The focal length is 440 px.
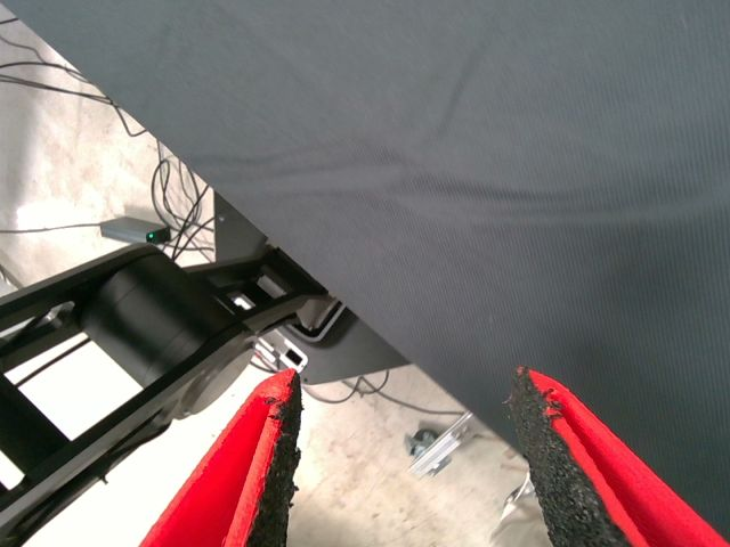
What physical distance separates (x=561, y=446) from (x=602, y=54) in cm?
11.5

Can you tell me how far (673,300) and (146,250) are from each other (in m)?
0.509

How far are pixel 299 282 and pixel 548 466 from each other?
716 millimetres

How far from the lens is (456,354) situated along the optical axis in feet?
0.585

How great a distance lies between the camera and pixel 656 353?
14.7 cm

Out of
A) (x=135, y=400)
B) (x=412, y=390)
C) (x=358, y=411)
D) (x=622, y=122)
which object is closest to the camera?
(x=622, y=122)

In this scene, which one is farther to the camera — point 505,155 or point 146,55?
point 146,55

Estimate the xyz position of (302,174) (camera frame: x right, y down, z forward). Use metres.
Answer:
(-0.026, -0.043, 0.179)

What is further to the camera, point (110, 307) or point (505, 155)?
point (110, 307)

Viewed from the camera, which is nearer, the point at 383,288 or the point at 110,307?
the point at 383,288

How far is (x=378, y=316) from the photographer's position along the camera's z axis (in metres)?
0.187

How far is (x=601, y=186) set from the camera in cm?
13.9

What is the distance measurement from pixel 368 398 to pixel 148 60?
3.973ft

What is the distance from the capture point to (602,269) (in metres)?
0.146

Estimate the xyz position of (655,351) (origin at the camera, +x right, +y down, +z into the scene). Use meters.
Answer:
(0.097, 0.024, 0.147)

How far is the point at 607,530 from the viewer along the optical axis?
0.060 metres

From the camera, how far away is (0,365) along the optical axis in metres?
0.404

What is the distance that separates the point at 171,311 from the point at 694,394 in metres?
0.453

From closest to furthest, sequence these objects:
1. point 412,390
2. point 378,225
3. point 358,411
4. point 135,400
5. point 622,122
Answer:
point 622,122 < point 378,225 < point 135,400 < point 412,390 < point 358,411

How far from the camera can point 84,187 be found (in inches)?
58.22

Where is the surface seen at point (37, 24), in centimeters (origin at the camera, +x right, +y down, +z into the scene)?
(-16.3, -12.7, 21.5)

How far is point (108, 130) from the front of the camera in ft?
4.413

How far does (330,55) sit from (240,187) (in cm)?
6.9
